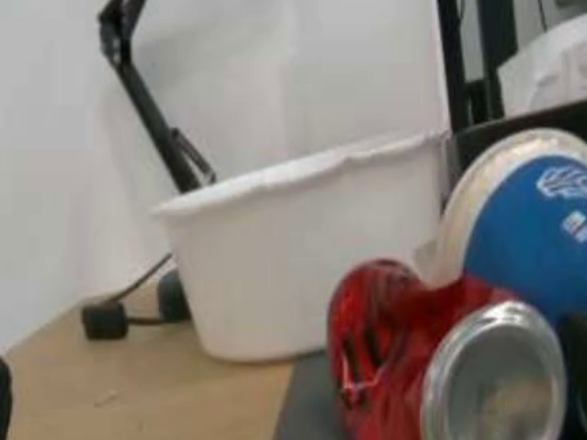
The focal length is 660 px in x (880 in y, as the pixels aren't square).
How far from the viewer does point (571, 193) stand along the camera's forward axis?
27.2 centimetres

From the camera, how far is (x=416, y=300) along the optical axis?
0.949ft

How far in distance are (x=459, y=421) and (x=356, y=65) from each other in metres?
0.56

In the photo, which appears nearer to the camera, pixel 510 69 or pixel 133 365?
pixel 133 365

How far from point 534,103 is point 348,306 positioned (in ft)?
1.55

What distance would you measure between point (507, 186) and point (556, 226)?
0.123ft

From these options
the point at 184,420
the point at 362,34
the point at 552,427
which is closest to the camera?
the point at 552,427

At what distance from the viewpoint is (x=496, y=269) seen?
280 mm

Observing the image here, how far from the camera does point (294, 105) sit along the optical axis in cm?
81.1

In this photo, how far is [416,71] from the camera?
75.5 centimetres

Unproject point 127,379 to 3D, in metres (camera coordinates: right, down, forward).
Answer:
(-0.127, 0.091, 0.489)

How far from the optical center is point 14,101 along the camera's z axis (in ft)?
2.79

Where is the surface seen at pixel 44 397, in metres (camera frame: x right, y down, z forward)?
(-0.200, 0.107, 0.507)

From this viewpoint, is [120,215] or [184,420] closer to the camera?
[184,420]

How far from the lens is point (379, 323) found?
1.025ft

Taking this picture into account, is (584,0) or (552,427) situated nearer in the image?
(552,427)

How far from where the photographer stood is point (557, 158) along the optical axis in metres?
0.30

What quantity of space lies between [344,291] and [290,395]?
74mm

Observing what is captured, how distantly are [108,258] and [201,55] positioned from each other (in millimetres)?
235

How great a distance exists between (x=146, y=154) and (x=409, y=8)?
343 millimetres

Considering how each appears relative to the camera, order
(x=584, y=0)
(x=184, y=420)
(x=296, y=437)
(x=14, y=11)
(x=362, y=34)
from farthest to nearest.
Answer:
(x=584, y=0), (x=14, y=11), (x=362, y=34), (x=184, y=420), (x=296, y=437)

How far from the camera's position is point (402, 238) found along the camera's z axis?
433 millimetres

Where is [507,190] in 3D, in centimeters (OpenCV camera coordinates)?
(9.0, -0.8, 29.4)
